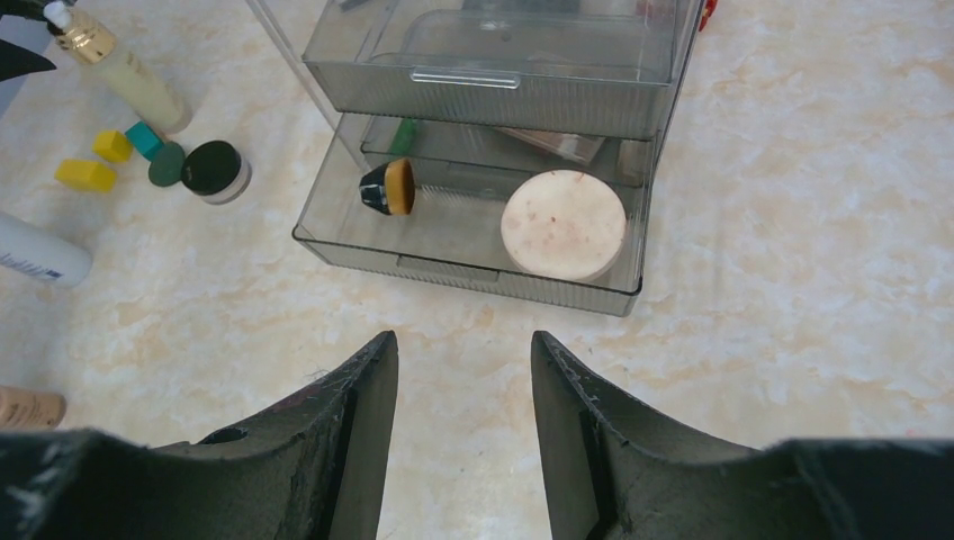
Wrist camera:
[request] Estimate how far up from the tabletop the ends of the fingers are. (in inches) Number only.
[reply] 9.4
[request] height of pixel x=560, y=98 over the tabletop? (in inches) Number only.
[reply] 5.7
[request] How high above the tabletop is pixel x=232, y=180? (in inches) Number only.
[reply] 0.7
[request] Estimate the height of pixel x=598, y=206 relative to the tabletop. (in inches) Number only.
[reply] 2.8
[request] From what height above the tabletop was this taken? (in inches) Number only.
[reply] 15.0
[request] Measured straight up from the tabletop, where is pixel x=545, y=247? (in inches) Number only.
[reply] 2.8
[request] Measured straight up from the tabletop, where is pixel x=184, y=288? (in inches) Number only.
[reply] 0.0
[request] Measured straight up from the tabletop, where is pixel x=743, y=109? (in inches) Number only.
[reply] 0.0
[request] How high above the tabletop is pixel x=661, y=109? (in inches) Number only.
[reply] 5.5
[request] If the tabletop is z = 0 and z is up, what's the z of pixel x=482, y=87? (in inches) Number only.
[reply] 6.1
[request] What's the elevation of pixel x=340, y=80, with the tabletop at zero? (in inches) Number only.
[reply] 5.8
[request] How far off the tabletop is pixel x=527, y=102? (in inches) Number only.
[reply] 5.5
